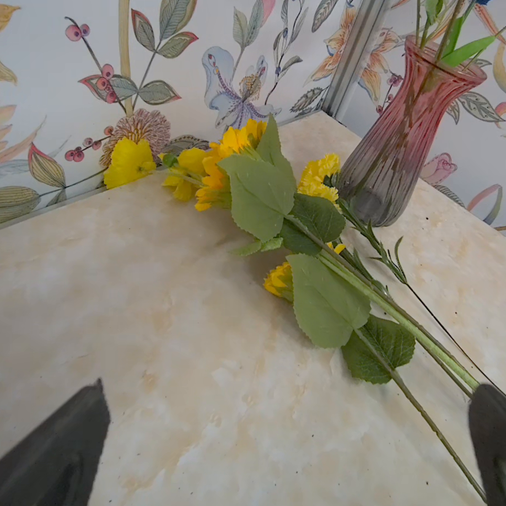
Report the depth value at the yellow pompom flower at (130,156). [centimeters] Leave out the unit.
41.5
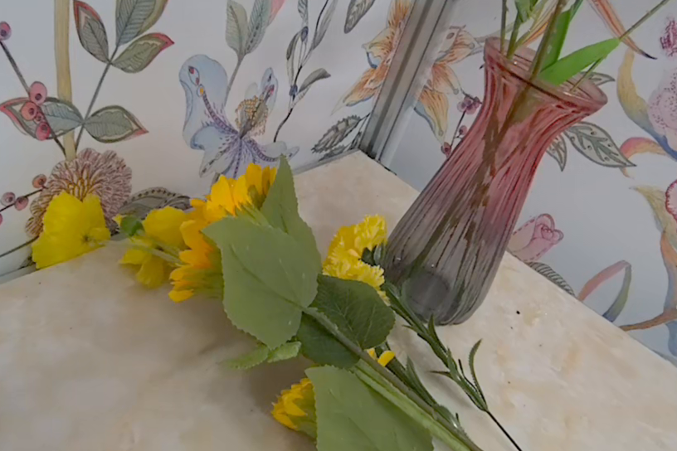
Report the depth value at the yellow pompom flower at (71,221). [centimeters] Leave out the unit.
41.9
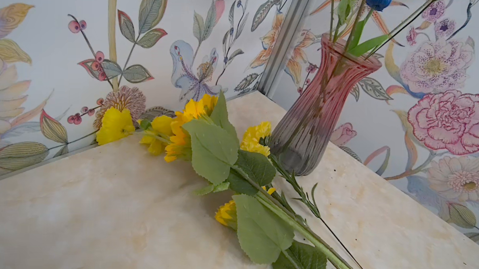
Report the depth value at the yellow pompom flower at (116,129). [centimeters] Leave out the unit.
41.1
